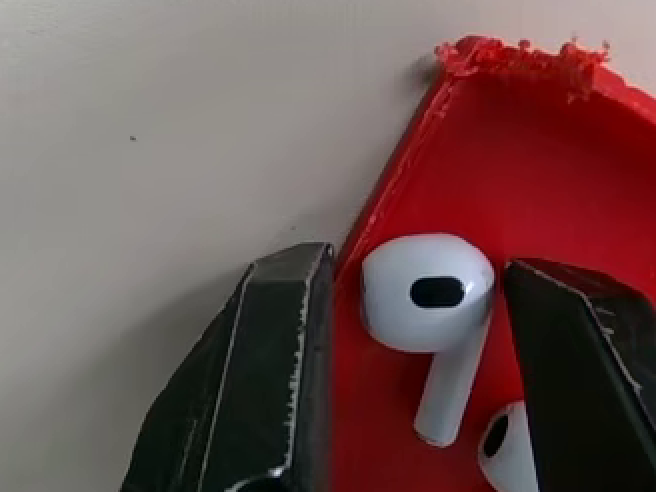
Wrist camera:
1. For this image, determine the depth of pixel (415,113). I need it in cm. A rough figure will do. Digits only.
11
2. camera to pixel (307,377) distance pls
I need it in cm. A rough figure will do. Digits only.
7
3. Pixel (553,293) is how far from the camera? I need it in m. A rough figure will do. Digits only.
0.08
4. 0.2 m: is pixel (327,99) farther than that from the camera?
No
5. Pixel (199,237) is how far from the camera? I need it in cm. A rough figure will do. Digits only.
11
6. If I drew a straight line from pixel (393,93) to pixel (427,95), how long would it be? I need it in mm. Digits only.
5
